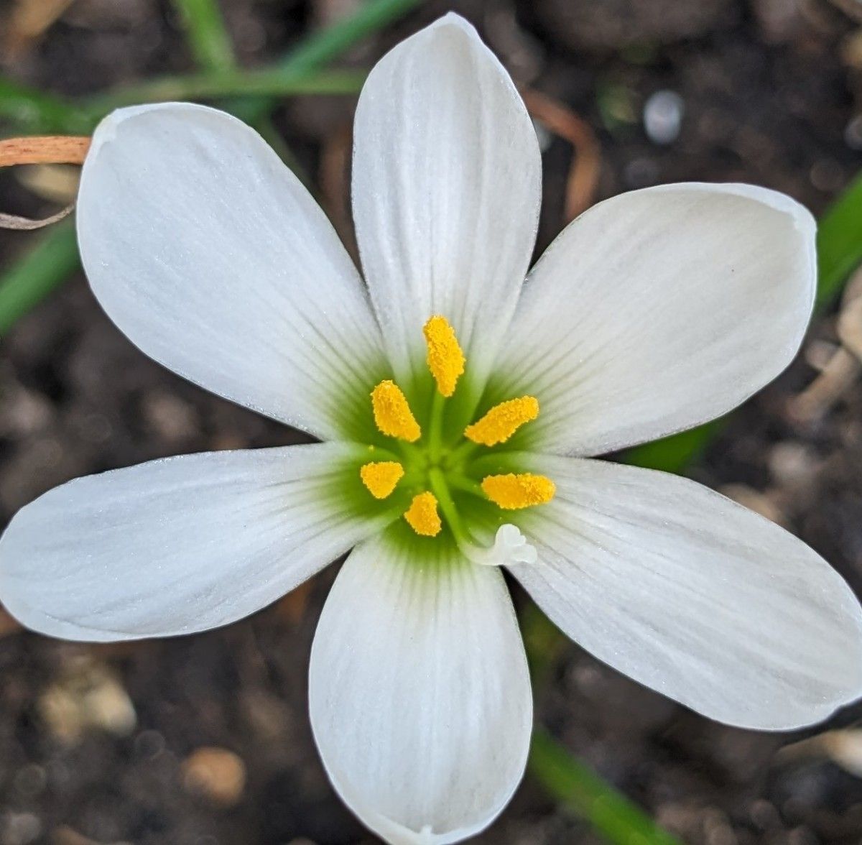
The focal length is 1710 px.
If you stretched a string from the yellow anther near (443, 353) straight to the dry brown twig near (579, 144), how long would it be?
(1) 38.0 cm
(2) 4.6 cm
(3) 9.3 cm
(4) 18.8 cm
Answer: 2
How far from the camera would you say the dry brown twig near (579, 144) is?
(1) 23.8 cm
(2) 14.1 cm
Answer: 2
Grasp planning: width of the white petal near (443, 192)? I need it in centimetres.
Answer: 1.1 cm.
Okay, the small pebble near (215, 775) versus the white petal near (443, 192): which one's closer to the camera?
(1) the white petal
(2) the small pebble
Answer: 1
